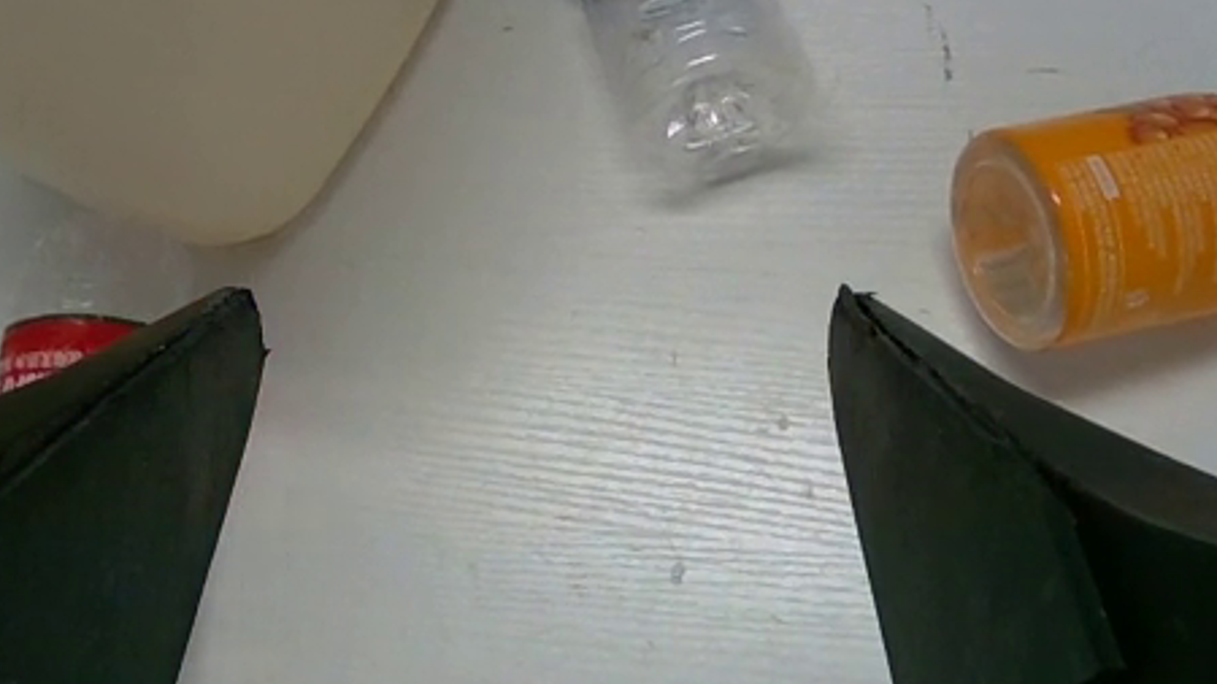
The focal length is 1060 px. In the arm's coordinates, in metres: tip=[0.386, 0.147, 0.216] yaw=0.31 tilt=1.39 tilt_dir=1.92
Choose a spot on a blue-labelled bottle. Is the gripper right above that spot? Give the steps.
Blue-labelled bottle: at (704, 63)
Going straight down, the gripper lands at: (718, 561)
Gap right in the picture ≈ 0.011 m
Gap up in the picture ≈ 0.133 m
Picture right, in the arm's axes = (cos(yaw), sin(yaw)) = (cos(0.31), sin(0.31)) = (0.952, 0.305)
Picture up, in the arm's axes = (-sin(yaw), cos(yaw)) = (-0.305, 0.952)
Move = gap right × picture right + gap up × picture up = 0.011 × (0.952, 0.305) + 0.133 × (-0.305, 0.952) = (-0.030, 0.130) m
New position = tip + move = (0.386, 0.147) + (-0.030, 0.130) = (0.356, 0.277) m
Length of the move = √((-0.030)² + 0.130²) = 0.133 m
Lined up (within 0.02 m)? 0.133 ≥ 0.02, so no
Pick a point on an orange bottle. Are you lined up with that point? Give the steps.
Orange bottle: at (1156, 212)
Going straight down, the gripper lands at: (718, 561)
Gap right in the picture ≈ 0.124 m
Gap up in the picture ≈ 0.068 m
Picture right, in the arm's axes = (cos(yaw), sin(yaw)) = (cos(0.31), sin(0.31)) = (0.952, 0.305)
Picture up, in the arm's axes = (-sin(yaw), cos(yaw)) = (-0.305, 0.952)
Move = gap right × picture right + gap up × picture up = 0.124 × (0.952, 0.305) + 0.068 × (-0.305, 0.952) = (0.097, 0.103) m
New position = tip + move = (0.386, 0.147) + (0.097, 0.103) = (0.483, 0.250) m
Length of the move = √(0.097² + 0.103²) = 0.141 m
Lined up (within 0.02 m)? 0.141 ≥ 0.02, so no
